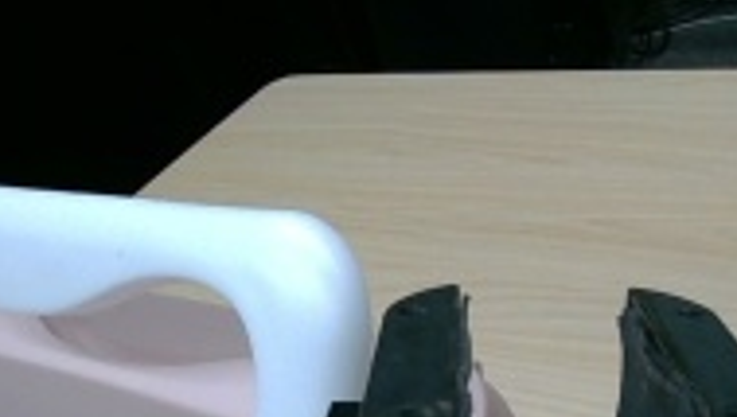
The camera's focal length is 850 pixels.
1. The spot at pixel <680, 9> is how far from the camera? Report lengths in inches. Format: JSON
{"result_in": 83.3}
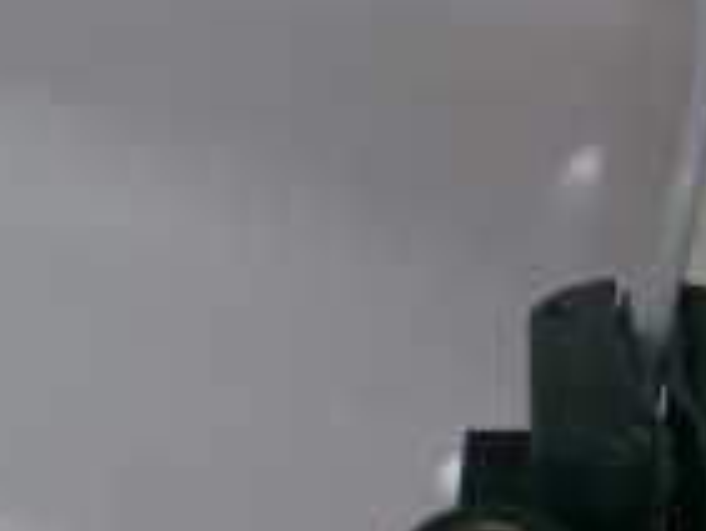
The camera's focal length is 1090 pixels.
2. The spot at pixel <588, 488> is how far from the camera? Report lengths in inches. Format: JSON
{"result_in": 3.0}
